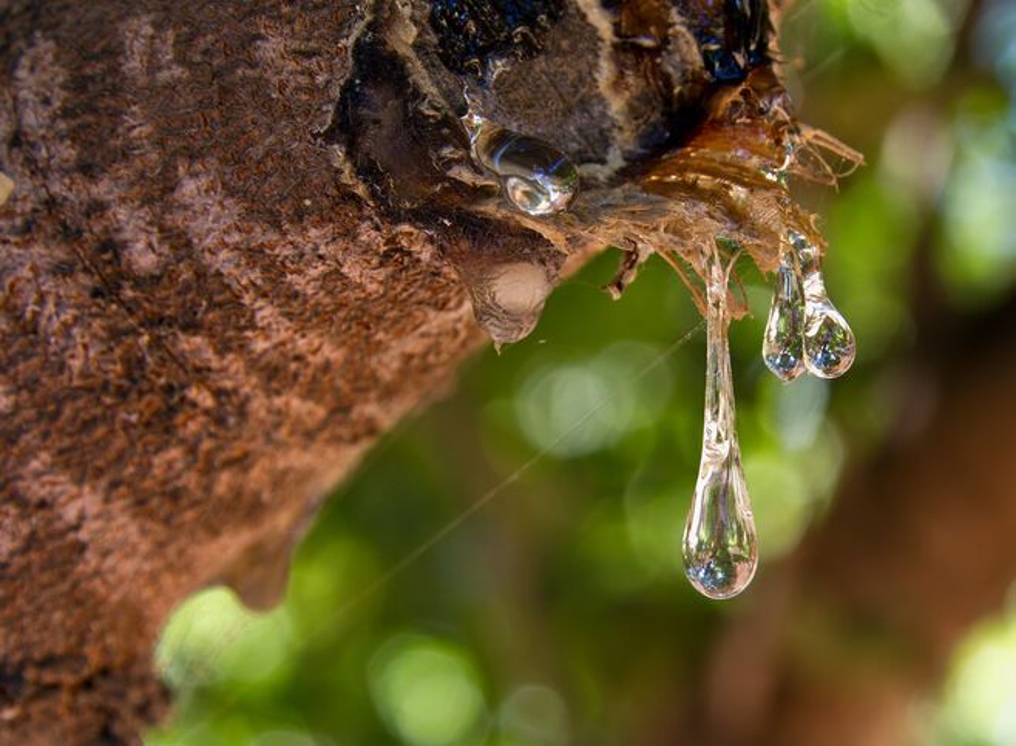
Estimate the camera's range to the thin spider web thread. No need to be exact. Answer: About 0.24 metres.
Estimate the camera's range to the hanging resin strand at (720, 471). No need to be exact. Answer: About 0.17 metres.
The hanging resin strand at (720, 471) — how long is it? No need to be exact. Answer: About 0.03 metres.
